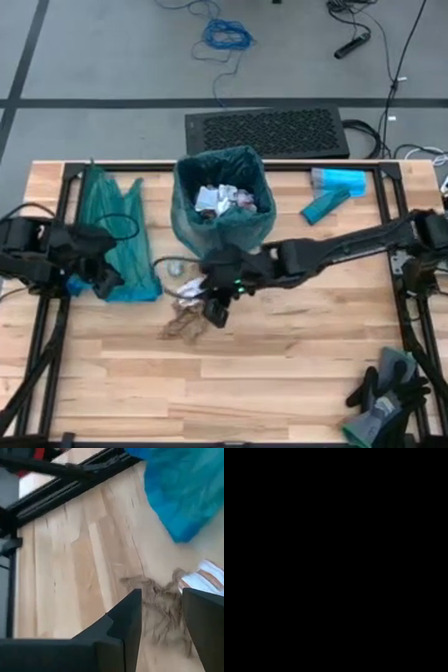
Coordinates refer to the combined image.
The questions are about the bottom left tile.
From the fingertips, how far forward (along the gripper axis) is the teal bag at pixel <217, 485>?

18.3 centimetres or so.

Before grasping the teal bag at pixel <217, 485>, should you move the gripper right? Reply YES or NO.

YES

